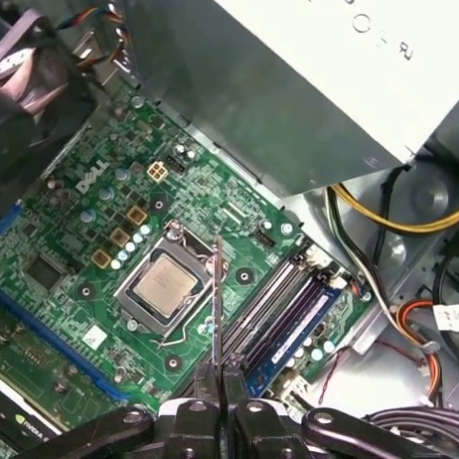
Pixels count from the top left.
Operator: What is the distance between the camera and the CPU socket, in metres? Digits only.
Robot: 0.258
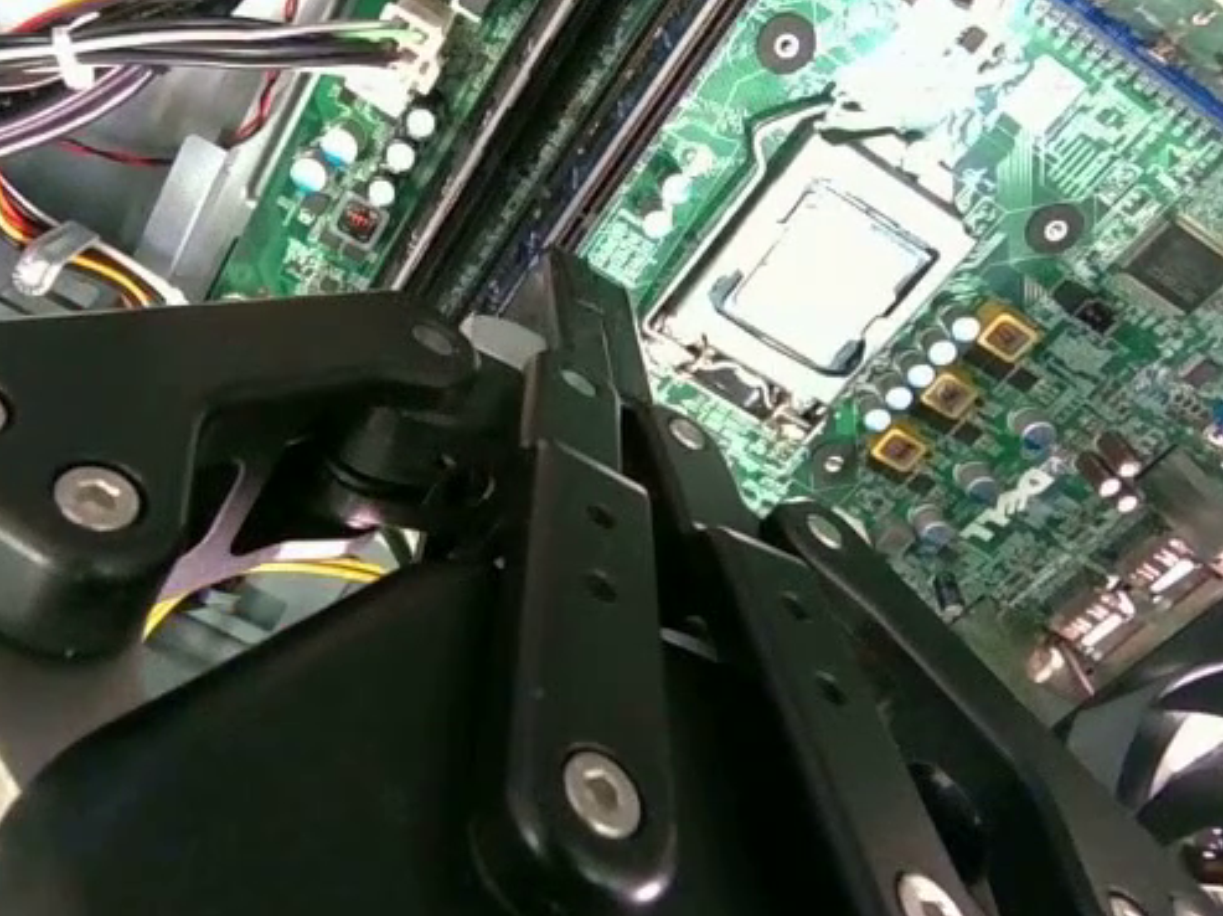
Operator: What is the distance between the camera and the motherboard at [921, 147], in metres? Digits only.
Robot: 0.207
